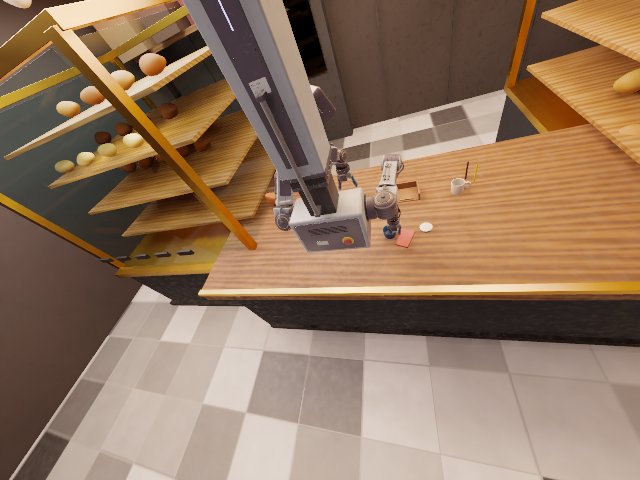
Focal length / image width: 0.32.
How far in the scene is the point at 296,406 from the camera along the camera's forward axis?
187.3 cm

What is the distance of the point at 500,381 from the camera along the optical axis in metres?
1.561

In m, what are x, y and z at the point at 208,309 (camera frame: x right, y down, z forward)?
(-1.392, 0.868, 2.850)

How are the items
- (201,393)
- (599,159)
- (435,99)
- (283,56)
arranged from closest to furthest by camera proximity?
(283,56), (599,159), (201,393), (435,99)

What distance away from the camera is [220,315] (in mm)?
2727

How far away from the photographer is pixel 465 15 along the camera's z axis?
311.3cm

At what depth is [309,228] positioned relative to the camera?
0.917 m

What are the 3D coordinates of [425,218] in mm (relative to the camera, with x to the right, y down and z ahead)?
(667, -136, 1443)

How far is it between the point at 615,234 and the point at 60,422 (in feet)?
16.182

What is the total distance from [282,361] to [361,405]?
79.0 centimetres

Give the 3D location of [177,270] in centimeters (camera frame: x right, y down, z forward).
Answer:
(-136.5, 29.2, 218.7)

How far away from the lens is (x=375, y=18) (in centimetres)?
326.8

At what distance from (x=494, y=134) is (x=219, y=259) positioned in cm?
377.6

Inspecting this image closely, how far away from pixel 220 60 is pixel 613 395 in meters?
2.524

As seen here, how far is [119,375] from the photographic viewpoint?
2671 millimetres

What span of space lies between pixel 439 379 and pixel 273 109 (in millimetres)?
2008

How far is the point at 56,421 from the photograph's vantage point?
2.563 metres

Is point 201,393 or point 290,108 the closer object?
point 290,108

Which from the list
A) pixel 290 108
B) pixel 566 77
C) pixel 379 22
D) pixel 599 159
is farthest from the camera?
pixel 379 22

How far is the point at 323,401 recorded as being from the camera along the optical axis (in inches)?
72.11

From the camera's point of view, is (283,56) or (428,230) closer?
(283,56)

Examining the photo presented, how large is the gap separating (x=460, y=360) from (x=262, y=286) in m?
1.560

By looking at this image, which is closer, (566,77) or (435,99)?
(566,77)
